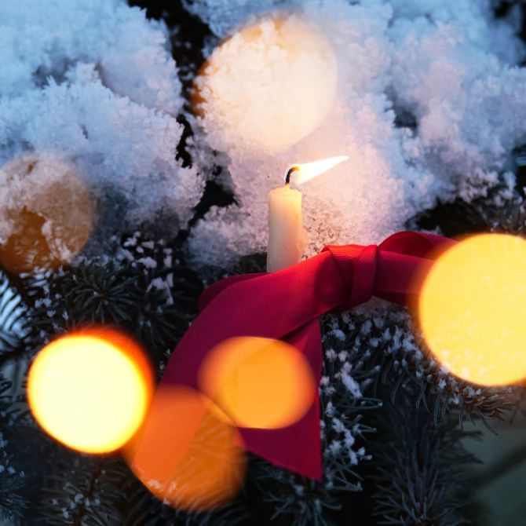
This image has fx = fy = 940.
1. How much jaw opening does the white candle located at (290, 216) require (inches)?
0.5 in, roughly.
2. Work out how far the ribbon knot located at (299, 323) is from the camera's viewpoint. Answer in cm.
33.5 cm from the camera.
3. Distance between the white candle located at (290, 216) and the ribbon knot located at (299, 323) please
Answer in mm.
My estimate is 42 mm.
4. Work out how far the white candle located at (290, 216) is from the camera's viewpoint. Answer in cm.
It's 34.9 cm away.
